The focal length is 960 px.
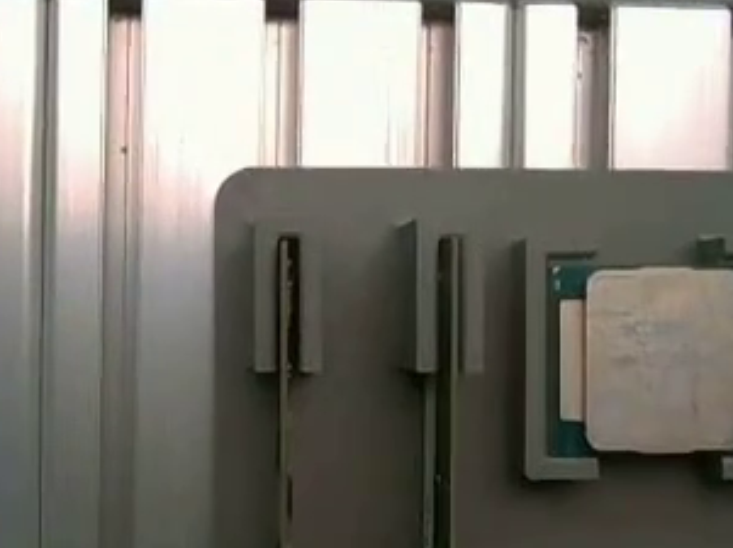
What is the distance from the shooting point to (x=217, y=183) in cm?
24.2

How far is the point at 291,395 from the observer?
23.4cm

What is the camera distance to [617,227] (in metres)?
0.249

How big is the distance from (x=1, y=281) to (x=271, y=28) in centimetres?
9.5

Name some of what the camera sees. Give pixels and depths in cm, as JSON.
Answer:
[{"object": "processor chip", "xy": [670, 359], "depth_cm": 23.4}, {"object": "ram", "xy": [286, 483], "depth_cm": 22.8}]

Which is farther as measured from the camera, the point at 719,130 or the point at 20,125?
the point at 719,130

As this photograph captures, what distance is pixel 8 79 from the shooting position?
238 millimetres

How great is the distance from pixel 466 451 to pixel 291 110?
96 millimetres

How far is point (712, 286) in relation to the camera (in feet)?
0.777

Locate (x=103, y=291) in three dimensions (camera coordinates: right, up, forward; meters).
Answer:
(-0.067, -0.004, 0.238)

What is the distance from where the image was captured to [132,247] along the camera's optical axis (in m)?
0.240

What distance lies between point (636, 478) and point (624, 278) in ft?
0.167

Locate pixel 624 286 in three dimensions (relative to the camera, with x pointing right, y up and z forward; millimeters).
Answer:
(59, -3, 234)

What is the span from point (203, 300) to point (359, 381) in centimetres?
4.4

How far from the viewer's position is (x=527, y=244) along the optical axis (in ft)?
0.768

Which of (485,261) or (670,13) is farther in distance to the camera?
(670,13)

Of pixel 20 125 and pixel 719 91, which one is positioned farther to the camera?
pixel 719 91

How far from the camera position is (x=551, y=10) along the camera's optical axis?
10.20 inches
